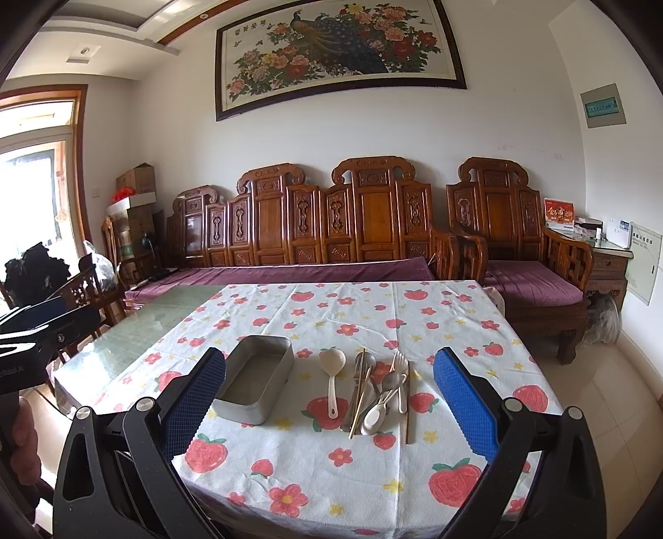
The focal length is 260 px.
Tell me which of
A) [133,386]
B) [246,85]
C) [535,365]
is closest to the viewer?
[535,365]

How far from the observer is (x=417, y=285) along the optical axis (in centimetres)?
86.7

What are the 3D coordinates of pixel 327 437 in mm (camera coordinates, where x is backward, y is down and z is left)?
(-347, 247, 4)

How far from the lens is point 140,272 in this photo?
160.5 cm

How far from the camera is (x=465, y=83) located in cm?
112.0

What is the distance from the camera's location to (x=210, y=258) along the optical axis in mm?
1805

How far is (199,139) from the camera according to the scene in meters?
1.634

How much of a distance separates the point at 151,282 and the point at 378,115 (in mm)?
1943

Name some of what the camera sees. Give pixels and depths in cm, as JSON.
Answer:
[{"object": "empty metal tin", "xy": [255, 379], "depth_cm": 49.0}]

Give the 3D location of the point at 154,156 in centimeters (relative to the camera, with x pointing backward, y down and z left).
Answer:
(-176.5, -115.5, 164.5)

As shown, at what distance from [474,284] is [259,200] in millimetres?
1427

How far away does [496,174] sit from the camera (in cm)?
125.6

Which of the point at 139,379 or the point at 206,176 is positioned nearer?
the point at 139,379

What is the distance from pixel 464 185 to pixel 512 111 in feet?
2.378

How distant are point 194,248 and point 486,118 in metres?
2.359

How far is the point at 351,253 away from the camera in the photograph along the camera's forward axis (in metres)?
1.559

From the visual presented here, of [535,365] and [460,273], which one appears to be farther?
[460,273]

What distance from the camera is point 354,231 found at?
153.2cm
